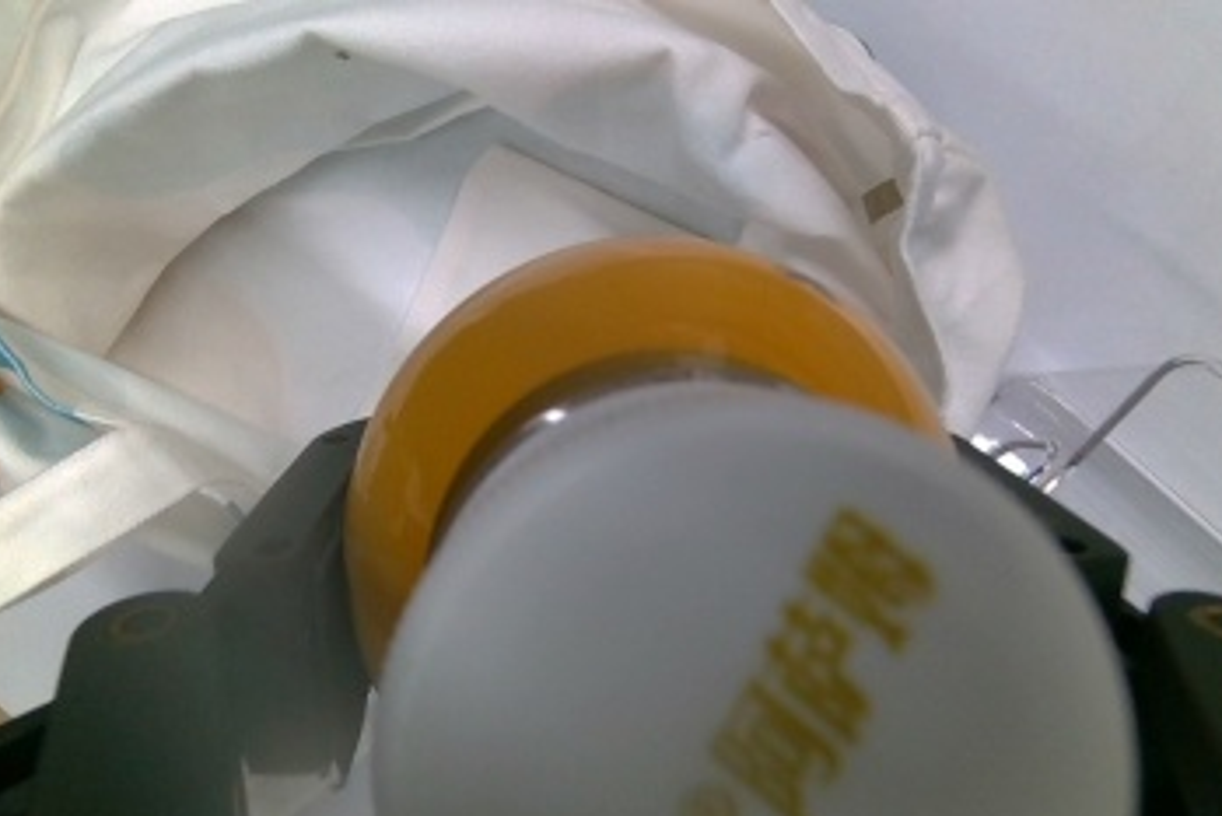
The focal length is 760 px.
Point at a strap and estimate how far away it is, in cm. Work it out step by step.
Position in the image: (26, 541)
Edges: (72, 455), (108, 543)
Size in pixels = √((108 - 72)² + (543 - 455)²) = 95 px
Actual size ≈ 2.4 cm
Distance from the camera = focal length · actual size / size in pixels = 760 · 2.4 / 95 = 19.2 cm
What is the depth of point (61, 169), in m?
0.206
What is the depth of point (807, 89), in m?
0.189
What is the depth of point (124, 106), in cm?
19.4
